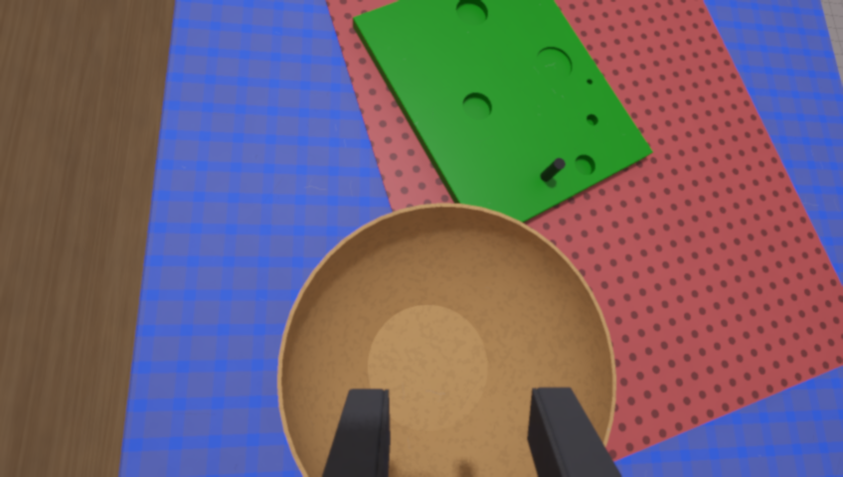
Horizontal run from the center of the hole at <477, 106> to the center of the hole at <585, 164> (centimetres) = 9.5
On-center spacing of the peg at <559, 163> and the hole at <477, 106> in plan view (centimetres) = 7.5
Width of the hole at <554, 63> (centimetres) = 3.1
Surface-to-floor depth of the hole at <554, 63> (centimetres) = 0.3
